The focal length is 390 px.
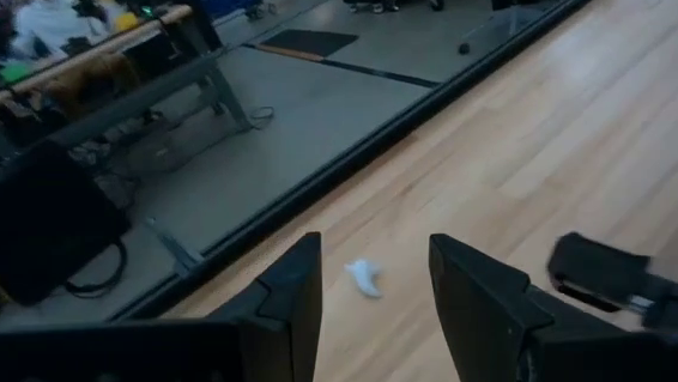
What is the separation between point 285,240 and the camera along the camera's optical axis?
358 mm

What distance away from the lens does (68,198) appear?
1.94 meters

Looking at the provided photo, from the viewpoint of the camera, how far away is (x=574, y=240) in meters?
0.16

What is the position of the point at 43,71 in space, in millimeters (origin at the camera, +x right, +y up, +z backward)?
(-1621, 660, -2179)

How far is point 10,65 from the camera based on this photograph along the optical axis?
2.24m

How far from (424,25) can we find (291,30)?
178.0 cm

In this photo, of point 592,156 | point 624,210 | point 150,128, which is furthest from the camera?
point 150,128

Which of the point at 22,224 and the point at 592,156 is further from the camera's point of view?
the point at 22,224

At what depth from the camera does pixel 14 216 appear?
5.825ft

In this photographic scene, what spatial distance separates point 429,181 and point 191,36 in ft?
8.22

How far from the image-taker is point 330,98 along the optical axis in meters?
2.61

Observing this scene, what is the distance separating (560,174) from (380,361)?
206 mm

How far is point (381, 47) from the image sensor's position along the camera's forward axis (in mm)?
3044

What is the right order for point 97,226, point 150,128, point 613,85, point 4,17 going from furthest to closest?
point 150,128 → point 4,17 → point 97,226 → point 613,85

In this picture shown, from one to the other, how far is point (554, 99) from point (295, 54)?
3.50 m

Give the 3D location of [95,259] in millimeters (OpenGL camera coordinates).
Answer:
(-1234, -345, -2012)

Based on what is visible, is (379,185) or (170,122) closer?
(379,185)

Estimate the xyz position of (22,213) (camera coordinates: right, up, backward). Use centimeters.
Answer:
(-142.3, -10.2, -179.5)

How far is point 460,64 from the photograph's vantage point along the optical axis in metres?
2.36

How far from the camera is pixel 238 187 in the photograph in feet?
6.91

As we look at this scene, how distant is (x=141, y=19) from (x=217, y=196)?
4.285 feet

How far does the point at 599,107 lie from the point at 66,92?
2707mm

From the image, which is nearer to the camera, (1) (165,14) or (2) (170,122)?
(1) (165,14)
